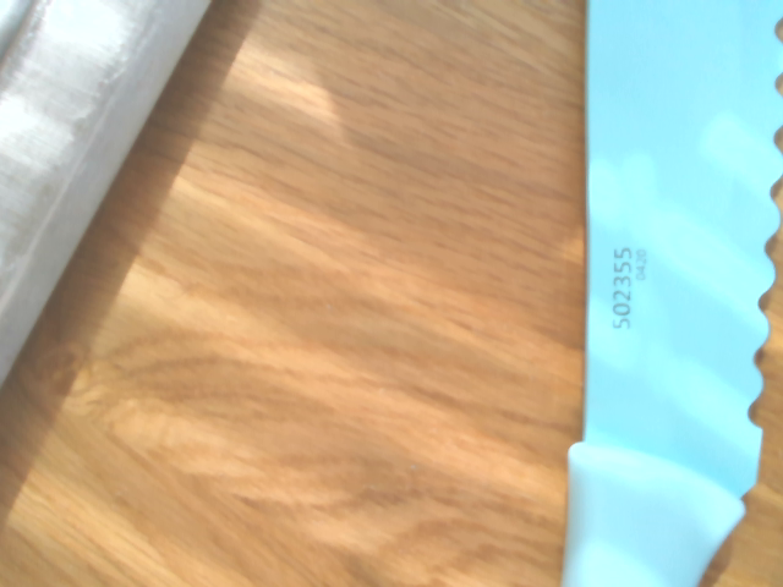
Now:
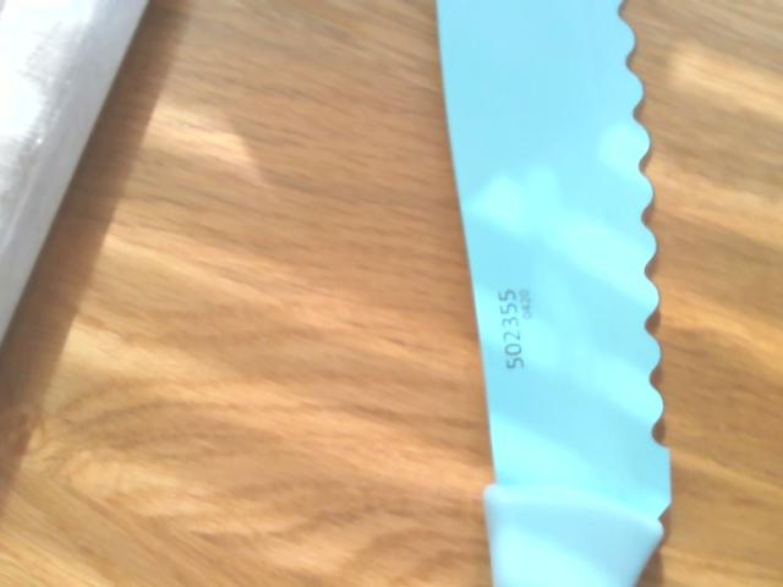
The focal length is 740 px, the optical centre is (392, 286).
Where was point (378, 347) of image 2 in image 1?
[445, 329]
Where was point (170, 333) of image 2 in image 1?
[231, 288]
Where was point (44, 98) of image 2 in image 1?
[131, 25]
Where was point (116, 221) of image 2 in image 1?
[189, 164]
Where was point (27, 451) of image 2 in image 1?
[71, 393]
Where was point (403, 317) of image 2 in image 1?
[474, 300]
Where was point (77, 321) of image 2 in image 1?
[137, 263]
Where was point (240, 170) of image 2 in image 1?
[322, 126]
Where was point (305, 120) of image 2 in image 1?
[397, 82]
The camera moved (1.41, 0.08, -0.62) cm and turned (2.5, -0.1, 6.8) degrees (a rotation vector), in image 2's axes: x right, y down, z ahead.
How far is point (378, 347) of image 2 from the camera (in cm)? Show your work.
Match in image 1: (445, 329)
Lens distortion: small
Without the rotation = (445, 329) rotated by (-2.5, 0.1, -6.8) degrees = (453, 355)
Parallax in x = 453 − 378 = 75 px
Pixels from centre = 453 − 392 = 61 px
Depth = (focal length × move right − pixels from centre × move ahead) ÷ parallax = (740 × 1.41 − 61 × (-0.62)) ÷ 75 = (1043.4 − (-37.82)) ÷ 75 = 1081.22 ÷ 75 = 14.4 cm
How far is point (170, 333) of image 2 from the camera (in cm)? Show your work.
Match in image 1: (231, 288)
Lens distortion: small
Without the rotation = (231, 288) rotated by (-2.5, 0.1, -6.8) degrees = (235, 339)
Parallax in x = 235 − 170 = 65 px
Pixels from centre = 235 − 392 = -157 px
Depth = (focal length × move right − pixels from centre × move ahead) ÷ parallax = (740 × 1.41 − (-157) × (-0.62)) ÷ 65 = (1043.4 − 97.34) ÷ 65 = 946.06 ÷ 65 = 14.6 cm
